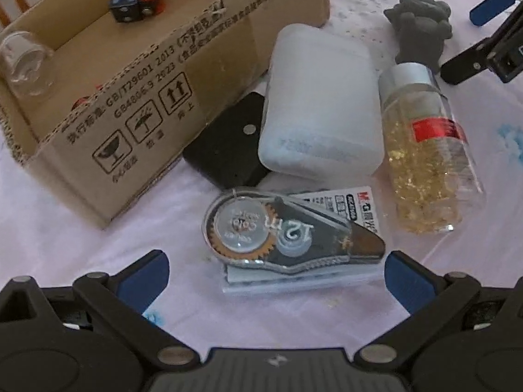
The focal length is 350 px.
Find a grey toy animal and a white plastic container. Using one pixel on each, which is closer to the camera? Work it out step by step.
Grey toy animal: pixel (420, 21), depth ≈ 21.6 cm
White plastic container: pixel (320, 130), depth ≈ 16.1 cm
Compare the depths: 16.1 < 21.6
Closer: white plastic container
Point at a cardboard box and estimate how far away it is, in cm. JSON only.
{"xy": [169, 71], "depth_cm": 17.2}
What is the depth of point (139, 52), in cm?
27.3
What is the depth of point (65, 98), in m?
0.25
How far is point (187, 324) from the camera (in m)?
0.16
